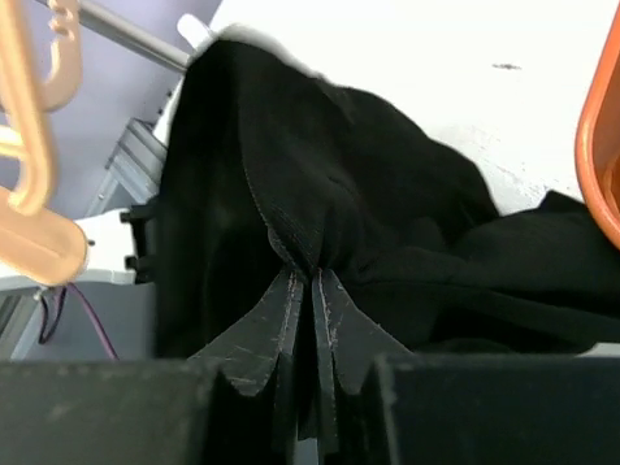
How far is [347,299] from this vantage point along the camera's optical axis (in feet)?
0.38

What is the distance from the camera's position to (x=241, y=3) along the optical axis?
0.67 m

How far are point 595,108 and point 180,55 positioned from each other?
1.290 feet

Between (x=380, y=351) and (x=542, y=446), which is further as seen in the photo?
(x=380, y=351)

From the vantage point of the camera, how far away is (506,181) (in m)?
0.46

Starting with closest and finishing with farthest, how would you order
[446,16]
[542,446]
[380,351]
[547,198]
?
[542,446]
[380,351]
[547,198]
[446,16]

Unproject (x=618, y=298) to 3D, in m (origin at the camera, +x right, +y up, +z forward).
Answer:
(0.201, -0.043, 0.334)

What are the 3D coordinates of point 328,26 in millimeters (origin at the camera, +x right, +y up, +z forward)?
(21, 241, 586)

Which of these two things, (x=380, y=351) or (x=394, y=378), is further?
(x=380, y=351)

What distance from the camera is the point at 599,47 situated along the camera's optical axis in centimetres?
42.4

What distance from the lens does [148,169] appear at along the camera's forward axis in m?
0.74

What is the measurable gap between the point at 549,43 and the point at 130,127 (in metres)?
0.59

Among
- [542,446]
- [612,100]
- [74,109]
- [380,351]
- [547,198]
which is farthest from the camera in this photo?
[74,109]

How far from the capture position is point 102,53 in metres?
0.68

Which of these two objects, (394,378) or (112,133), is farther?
(112,133)

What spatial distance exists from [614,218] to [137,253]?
39.5 centimetres

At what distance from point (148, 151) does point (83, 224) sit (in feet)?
0.92

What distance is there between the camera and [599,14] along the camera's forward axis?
42.6 cm

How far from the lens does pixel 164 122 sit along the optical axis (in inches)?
28.69

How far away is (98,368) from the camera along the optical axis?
0.03m

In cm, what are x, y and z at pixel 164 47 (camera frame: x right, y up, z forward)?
(-14.3, 18.2, 49.3)

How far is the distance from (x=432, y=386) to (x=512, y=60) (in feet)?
1.63

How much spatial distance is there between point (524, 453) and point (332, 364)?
0.05m
